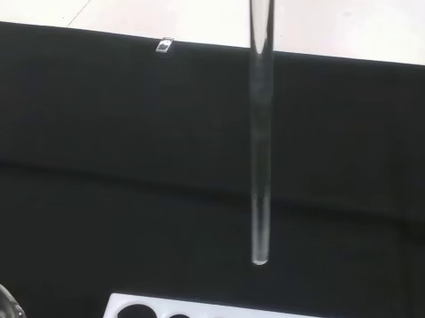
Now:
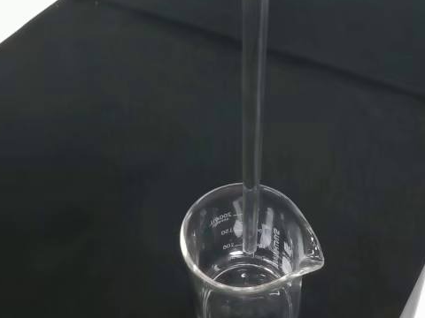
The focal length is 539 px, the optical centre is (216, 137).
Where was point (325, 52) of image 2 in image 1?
[65, 158]
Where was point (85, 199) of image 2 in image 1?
out of view
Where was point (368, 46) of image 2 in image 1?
[100, 148]
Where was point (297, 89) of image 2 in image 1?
[40, 193]
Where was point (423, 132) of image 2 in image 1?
[141, 210]
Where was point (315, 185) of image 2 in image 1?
[54, 270]
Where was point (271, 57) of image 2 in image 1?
[18, 170]
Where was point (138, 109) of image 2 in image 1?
out of view
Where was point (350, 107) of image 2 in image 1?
[84, 200]
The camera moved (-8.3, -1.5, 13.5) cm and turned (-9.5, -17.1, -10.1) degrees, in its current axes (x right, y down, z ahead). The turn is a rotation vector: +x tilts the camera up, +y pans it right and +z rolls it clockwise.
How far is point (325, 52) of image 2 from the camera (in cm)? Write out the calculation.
Match in image 1: (65, 158)
Lens distortion: small
With the camera's turn undone = (65, 158) rotated by (9.5, 17.1, 10.1) degrees = (235, 57)
Parallax in x = 235 - 325 = -90 px
Pixels from centre = 235 - 216 = 19 px
Depth = (focal length * move right - pixels from centre * move ahead) / parallax = (539 * (-8.3) - 19 * 13.5) / (-90) = (-4473.7 - 256.5) / (-90) = -4730.2 / (-90) = 52.6 cm
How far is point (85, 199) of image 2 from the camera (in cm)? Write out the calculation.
Match in image 1: out of view, so can't triangulate
Estimated depth: about 42.9 cm
